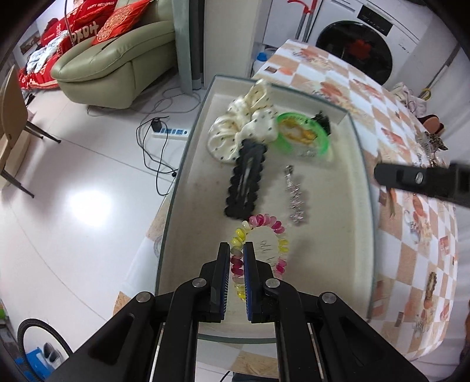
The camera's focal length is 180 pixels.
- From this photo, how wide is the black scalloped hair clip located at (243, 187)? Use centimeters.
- Close to 2.6 cm.
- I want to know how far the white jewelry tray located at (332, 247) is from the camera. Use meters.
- Roughly 0.175 m.
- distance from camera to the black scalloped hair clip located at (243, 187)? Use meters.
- About 0.174 m from the camera.
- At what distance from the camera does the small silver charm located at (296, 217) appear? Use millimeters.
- The depth is 175 mm.
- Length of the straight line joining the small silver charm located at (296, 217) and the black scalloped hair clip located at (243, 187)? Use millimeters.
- My estimate is 60 mm.
